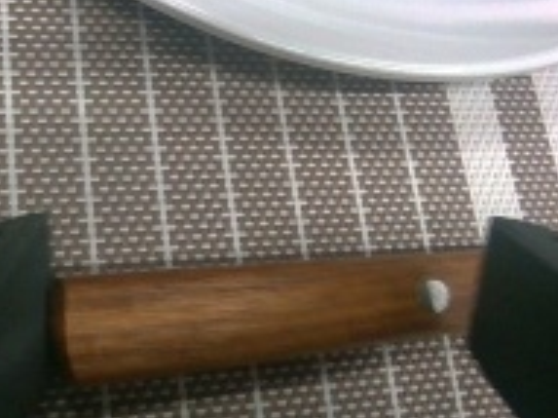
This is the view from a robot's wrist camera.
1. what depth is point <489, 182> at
13.7 cm
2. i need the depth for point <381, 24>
12.5 cm
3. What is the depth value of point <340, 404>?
11.3 cm
